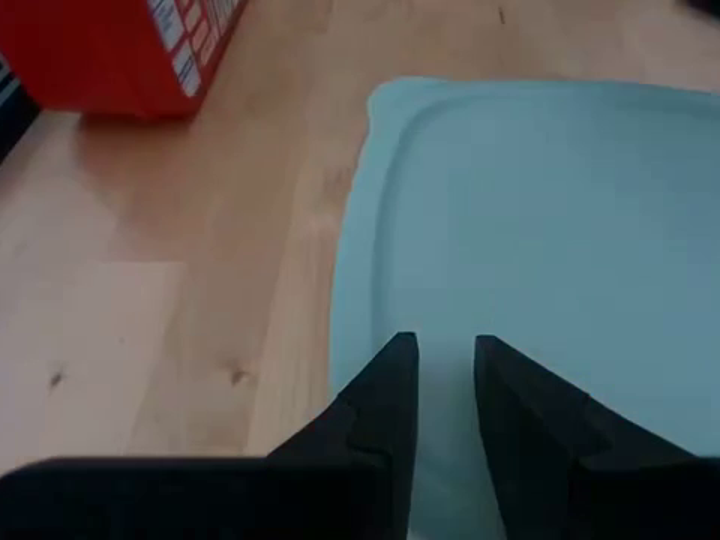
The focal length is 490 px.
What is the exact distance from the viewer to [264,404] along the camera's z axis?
185 millimetres

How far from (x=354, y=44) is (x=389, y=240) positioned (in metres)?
0.24

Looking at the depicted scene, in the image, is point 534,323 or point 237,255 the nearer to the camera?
point 534,323

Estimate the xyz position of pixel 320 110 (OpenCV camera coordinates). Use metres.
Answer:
(-0.024, -0.097, 0.298)

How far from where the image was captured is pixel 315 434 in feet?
0.21

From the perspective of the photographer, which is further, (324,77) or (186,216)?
(324,77)

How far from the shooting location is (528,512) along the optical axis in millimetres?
72

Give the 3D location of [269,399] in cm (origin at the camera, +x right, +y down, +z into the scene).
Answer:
(-3.4, 4.9, 18.6)

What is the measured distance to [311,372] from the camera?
19.1 centimetres

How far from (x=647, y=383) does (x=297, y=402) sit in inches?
4.68

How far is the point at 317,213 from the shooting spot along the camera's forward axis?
24.5 centimetres

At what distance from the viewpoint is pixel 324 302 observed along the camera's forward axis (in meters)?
0.21

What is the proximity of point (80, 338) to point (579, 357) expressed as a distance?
194mm

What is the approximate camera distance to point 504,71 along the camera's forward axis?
313mm

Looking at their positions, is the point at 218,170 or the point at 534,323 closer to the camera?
the point at 534,323

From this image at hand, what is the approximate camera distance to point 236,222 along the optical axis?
0.803ft

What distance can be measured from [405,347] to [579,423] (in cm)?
4.0

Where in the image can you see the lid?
(624, 257)
